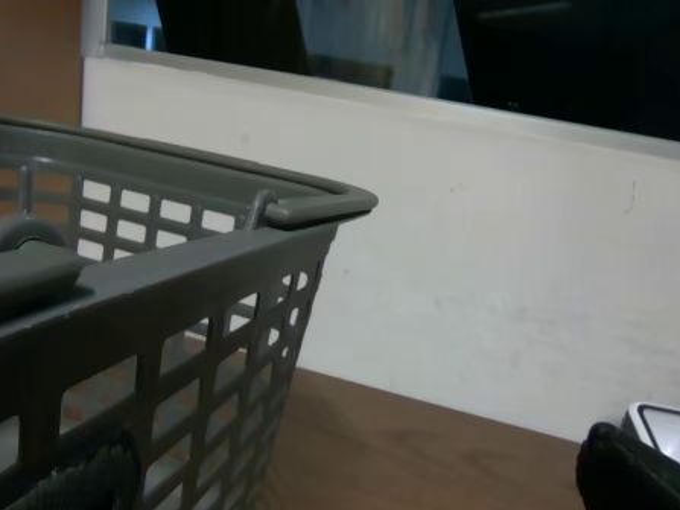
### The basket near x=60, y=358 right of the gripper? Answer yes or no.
No

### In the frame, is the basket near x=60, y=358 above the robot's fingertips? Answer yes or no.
Yes.

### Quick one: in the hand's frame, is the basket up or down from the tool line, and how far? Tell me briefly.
Approximately 24 mm up.

